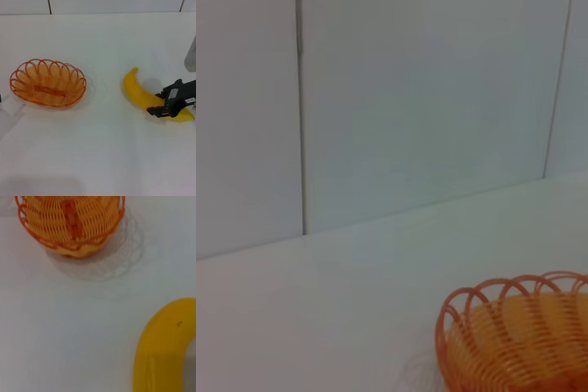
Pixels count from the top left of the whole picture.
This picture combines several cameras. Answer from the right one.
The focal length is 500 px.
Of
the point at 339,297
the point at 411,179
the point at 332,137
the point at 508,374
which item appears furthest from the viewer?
the point at 411,179

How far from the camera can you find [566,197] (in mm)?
665

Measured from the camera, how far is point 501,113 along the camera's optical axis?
61.6cm

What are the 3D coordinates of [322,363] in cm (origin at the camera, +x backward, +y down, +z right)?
(-33.3, 11.2, -4.6)

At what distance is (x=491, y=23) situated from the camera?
1.814 ft

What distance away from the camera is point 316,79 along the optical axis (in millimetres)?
457

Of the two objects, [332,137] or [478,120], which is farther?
[478,120]

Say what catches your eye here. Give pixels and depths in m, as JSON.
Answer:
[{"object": "pale panelled wall", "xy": [412, 106], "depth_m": 0.532}]

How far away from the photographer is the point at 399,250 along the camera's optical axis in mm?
495

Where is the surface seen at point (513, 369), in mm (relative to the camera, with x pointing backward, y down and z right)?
(-320, 112, 78)

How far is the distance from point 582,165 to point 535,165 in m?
0.118

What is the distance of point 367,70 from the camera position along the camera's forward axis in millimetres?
483

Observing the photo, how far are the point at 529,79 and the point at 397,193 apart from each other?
0.227 metres

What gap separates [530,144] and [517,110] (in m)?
0.064

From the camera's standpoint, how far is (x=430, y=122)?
554mm

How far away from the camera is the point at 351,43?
464mm

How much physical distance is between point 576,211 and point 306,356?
41.0 centimetres

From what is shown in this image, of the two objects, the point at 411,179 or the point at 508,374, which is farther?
the point at 411,179
